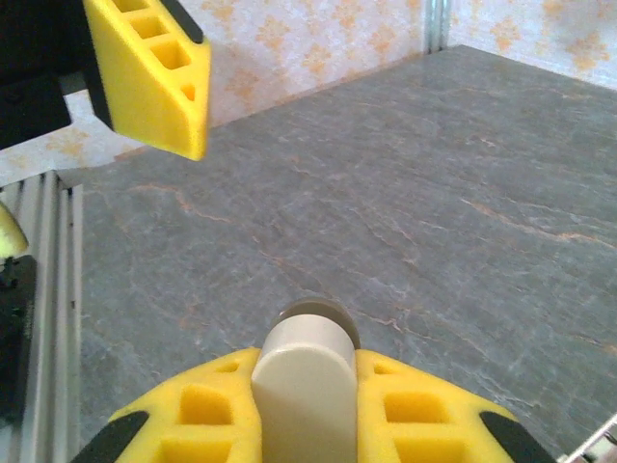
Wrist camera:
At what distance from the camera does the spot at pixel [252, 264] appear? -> Estimated at 36.6 centimeters.
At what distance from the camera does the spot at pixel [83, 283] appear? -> Estimated at 38.1 centimeters.
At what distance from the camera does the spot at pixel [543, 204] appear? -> Estimated at 36.9 centimeters.
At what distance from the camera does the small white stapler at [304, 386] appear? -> Estimated at 7.3 centimeters.
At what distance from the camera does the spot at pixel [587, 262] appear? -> Estimated at 31.1 centimeters.
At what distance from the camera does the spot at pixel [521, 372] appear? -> Estimated at 25.4 centimeters.
